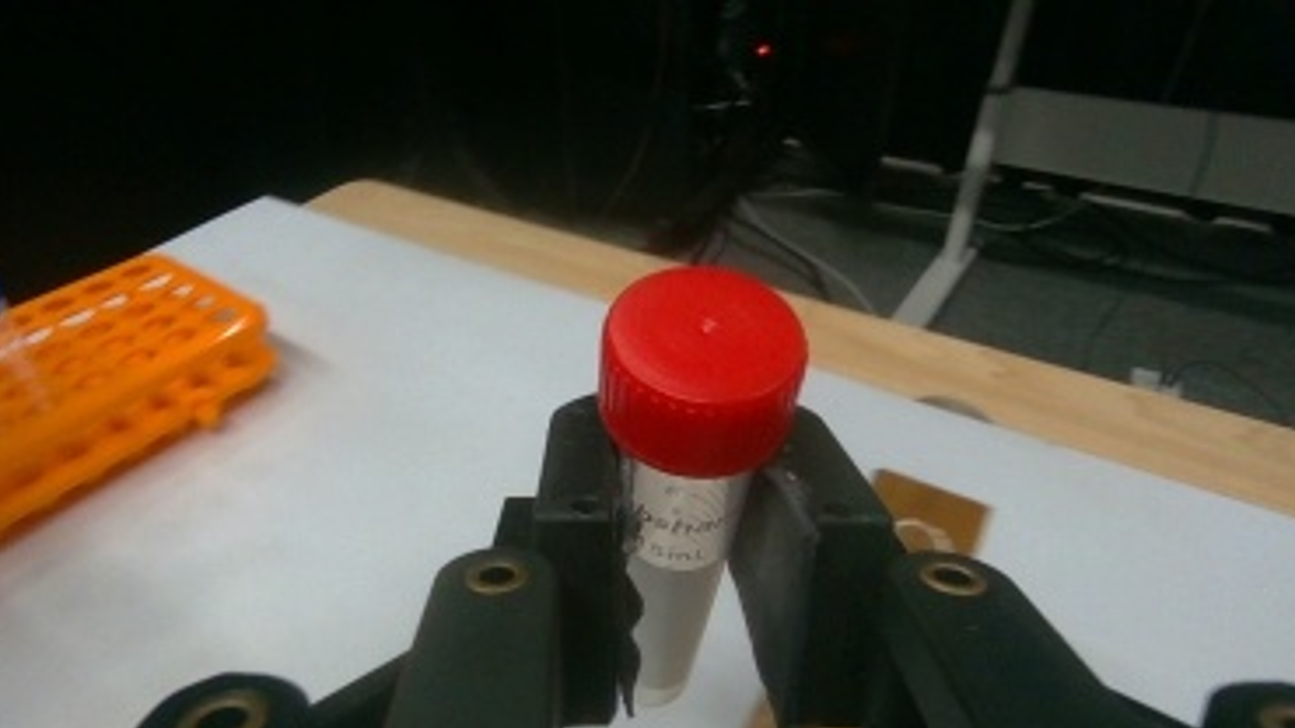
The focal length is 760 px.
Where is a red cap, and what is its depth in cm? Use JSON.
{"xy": [705, 341], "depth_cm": 7.8}
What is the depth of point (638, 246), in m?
1.686
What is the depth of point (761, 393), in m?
0.074
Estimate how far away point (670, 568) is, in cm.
9.5
